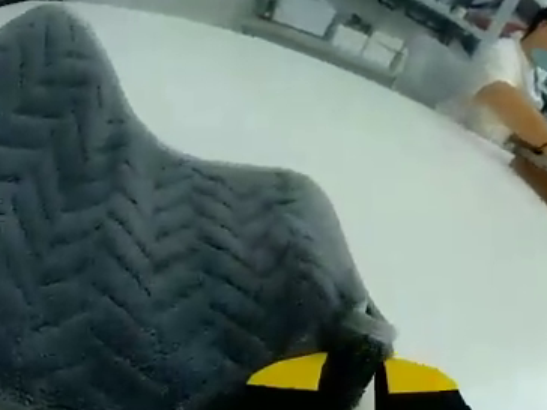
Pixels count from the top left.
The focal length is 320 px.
Q: Is the spot at (495, 406) in front of the spot at (377, 20), as seen from the camera? Yes or no?
A: Yes.
Q: Range to the spot at (338, 38)? Reply in plain English.
A: The distance from the camera to the spot at (338, 38) is 6.4 feet.
Q: depth from camera for the spot at (398, 80)
Reply in plain English.
A: By my estimate, the spot at (398, 80) is 4.1 feet from the camera.
Q: Which object has the greater depth, the spot at (187, 5) or the spot at (347, 99)? Reply in plain English.
A: Looking at the spot at (187, 5) and the spot at (347, 99), the one further back is the spot at (187, 5).
